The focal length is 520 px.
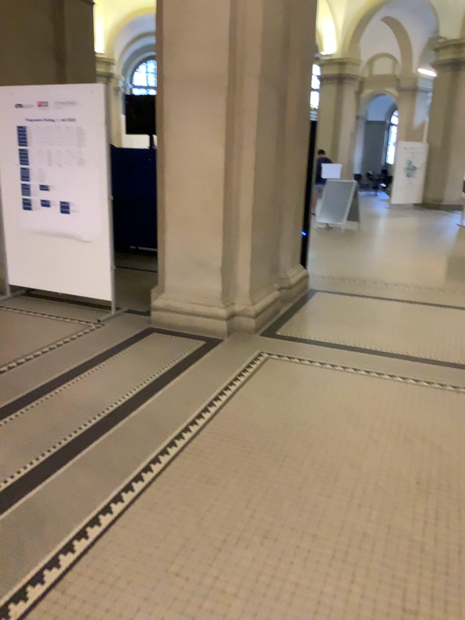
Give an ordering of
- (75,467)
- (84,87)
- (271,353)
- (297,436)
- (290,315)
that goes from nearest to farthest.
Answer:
(75,467) → (297,436) → (271,353) → (84,87) → (290,315)

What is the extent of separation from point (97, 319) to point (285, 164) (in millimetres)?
2150

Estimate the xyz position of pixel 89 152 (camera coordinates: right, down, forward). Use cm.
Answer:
(-119, -126, 434)

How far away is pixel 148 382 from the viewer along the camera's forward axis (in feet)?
11.0

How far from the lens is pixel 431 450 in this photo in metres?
2.65

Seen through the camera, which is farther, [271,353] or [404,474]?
[271,353]

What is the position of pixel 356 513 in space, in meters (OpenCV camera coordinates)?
(0.52, 0.88, 2.17)

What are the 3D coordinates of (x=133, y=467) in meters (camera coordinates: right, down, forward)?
(-0.46, 0.77, 2.42)

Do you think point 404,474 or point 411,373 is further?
point 411,373

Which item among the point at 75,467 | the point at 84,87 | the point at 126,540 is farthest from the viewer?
the point at 84,87

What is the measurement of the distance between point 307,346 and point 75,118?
2.71 m

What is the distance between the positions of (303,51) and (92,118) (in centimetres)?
184

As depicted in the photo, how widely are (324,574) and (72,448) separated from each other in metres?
1.36

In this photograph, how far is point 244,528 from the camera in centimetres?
206

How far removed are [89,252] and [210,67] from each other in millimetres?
1879

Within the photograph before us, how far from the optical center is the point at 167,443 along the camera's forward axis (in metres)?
2.62

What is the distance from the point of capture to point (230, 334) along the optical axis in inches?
167

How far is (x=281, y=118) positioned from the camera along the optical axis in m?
4.34

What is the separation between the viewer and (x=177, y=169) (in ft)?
13.4

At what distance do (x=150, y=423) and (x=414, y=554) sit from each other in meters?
1.47

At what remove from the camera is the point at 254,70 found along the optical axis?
12.7 ft

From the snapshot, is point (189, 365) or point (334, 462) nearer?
point (334, 462)

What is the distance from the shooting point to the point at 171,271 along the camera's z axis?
4.31 meters
